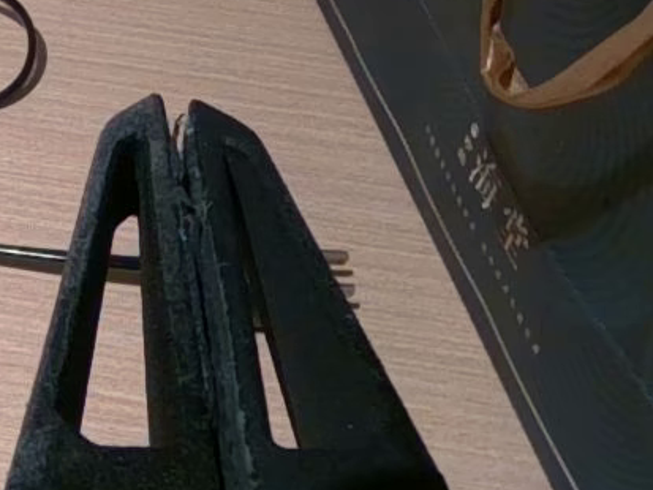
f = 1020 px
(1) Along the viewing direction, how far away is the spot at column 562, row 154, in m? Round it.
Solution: 0.32 m
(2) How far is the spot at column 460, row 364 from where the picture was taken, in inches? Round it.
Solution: 14 in
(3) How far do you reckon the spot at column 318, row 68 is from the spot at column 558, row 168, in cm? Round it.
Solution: 14 cm
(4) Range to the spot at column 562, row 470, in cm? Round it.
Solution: 34 cm
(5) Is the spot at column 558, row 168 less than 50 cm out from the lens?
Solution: Yes
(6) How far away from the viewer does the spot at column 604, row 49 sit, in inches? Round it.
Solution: 10 in
